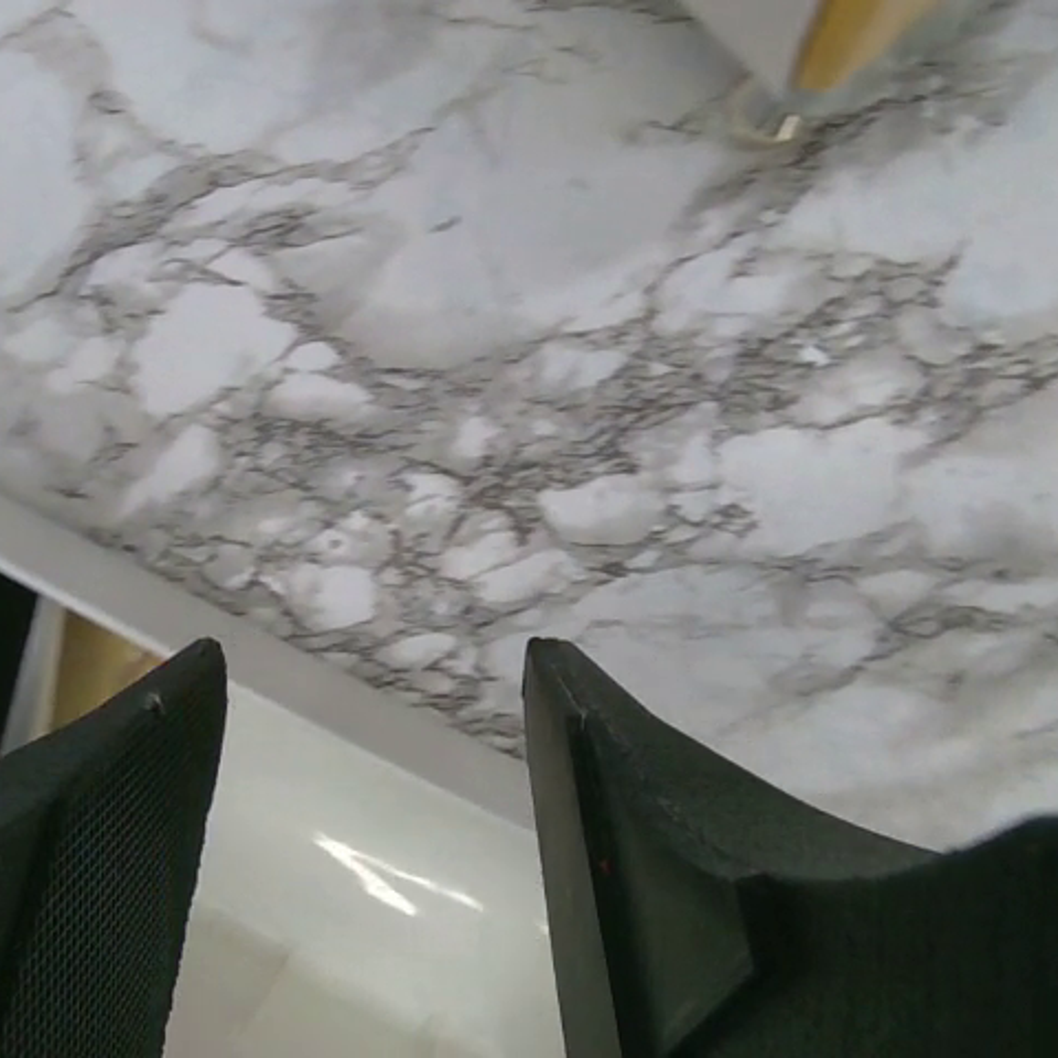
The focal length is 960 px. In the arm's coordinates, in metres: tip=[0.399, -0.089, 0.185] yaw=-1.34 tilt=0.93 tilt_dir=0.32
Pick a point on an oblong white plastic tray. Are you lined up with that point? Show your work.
Oblong white plastic tray: pixel (369, 926)
Spot straight below the gripper: (453, 620)
Error right in the image ≈ -0.029 m
Error up in the image ≈ -0.103 m
Image right, in the arm's axes = (cos(yaw), sin(yaw)) = (cos(-1.34), sin(-1.34)) = (0.229, -0.973)
Image up, in the arm's axes = (-sin(yaw), cos(yaw)) = (0.973, 0.229)
Move = error right × image right + error up × image up = -0.029 × (0.229, -0.973) + (-0.103) × (0.973, 0.229) = (-0.107, 0.005) m
New position = tip + move = (0.399, -0.089) + (-0.107, 0.005) = (0.292, -0.084) m
Distance to move = √((-0.107)² + 0.005²) = 0.107 m
Lined up (within 0.02 m)? 0.107 ≥ 0.02, so no
